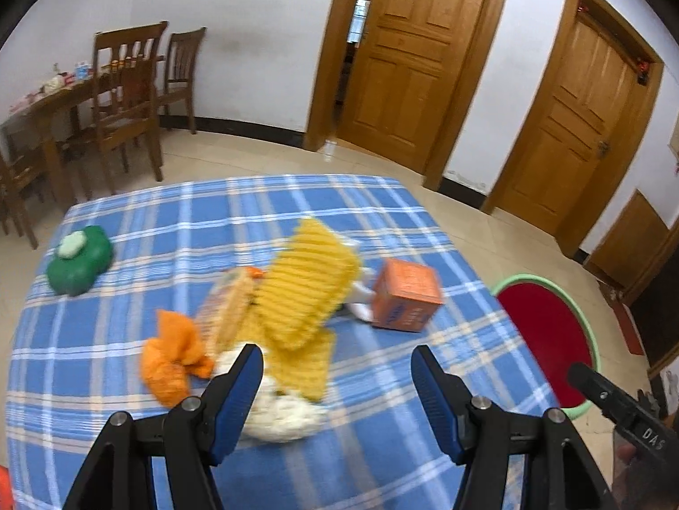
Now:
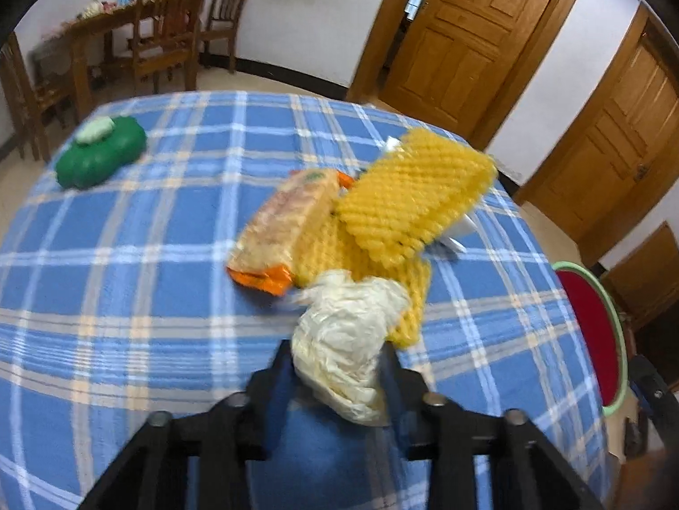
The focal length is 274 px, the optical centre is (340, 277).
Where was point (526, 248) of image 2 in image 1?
[458, 281]
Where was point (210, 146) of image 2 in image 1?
[164, 248]
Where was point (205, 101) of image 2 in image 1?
[157, 198]
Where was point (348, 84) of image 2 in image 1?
[304, 129]
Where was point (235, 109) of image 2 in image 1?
[181, 205]
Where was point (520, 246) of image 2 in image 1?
[450, 281]
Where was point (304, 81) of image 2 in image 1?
[262, 132]
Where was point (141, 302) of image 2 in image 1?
[131, 384]
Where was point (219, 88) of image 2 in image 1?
[181, 152]
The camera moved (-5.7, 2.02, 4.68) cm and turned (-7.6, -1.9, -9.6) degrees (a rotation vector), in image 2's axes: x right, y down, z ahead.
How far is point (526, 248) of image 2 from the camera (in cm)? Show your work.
Same point in image 1: (458, 281)
Lens distortion: too large to triangulate
Depth ~ 24.8 cm
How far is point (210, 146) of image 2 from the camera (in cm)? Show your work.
Same point in image 1: (164, 248)
Lens distortion: too large to triangulate
Depth ~ 20.0 cm
